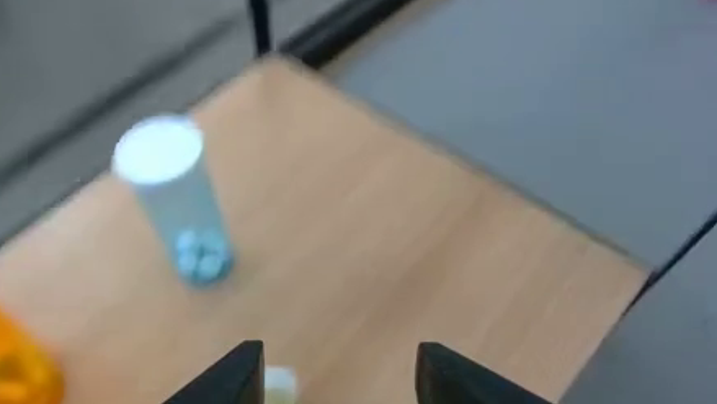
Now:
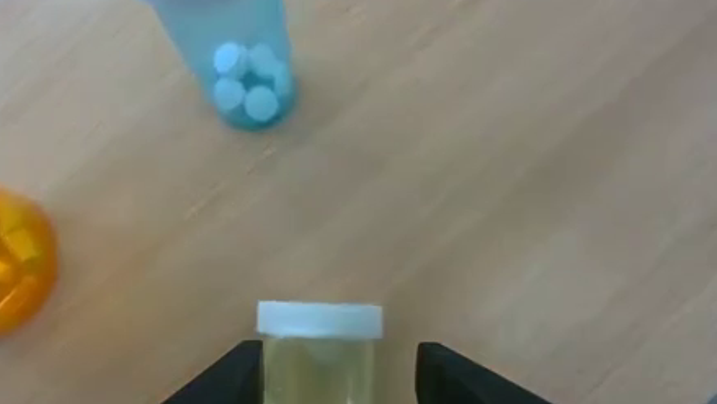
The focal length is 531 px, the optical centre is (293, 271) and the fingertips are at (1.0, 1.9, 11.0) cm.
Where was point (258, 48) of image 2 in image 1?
[207, 232]
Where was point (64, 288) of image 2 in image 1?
out of view
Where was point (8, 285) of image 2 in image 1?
out of view
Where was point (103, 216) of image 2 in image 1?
[98, 357]
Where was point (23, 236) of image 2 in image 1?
[38, 372]
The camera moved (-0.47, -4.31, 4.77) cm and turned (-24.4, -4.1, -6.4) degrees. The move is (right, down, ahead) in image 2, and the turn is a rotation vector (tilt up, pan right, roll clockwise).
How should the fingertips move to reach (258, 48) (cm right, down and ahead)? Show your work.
In image 1: (207, 232)
Lens distortion: small
Without the rotation = (207, 232) rotated by (24.4, 4.1, 6.4) degrees = (256, -26)
Disparity in y = -26 - 48 = -74 px
Pixels from centre = -26 - 271 = -297 px
Depth = (focal length * move down - pixels from centre * move ahead) / disparity = (531 * (-4.31) - (-297) * 4.77) / (-74) = (-2288.61 - (-1416.69)) / (-74) = -871.92 / (-74) = 11.8 cm
Right of the camera = (x - centre x) * depth / focal length = (258 - 293) * 11.8 / 531 = -0.8 cm
Down from the camera = (y - centre y) * depth / focal length = (48 - 271) * 11.8 / 531 = -5.0 cm
From the fingertips = (right, down, depth) - fingertips = (-0.8, -5.0, 11.8) - (1.0, 1.9, 11.0) = (-1.8, -6.9, 0.8) cm
Is that point where the fingertips would close? no
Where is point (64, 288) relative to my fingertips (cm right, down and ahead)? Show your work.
In image 1: out of view, so can't triangulate
Depth ≈ 13.5 cm
Right of the camera = (x - centre x) * depth / focal length = (64 - 293) * 13.5 / 531 = -5.8 cm
Down from the camera = (y - centre y) * depth / focal length = (288 - 271) * 13.5 / 531 = 0.4 cm
From the fingertips = (right, down, depth) - fingertips = (-5.8, 0.4, 13.5) - (1.0, 1.9, 11.0) = (-6.8, -1.5, 2.5) cm
Is that point where the fingertips would close? no
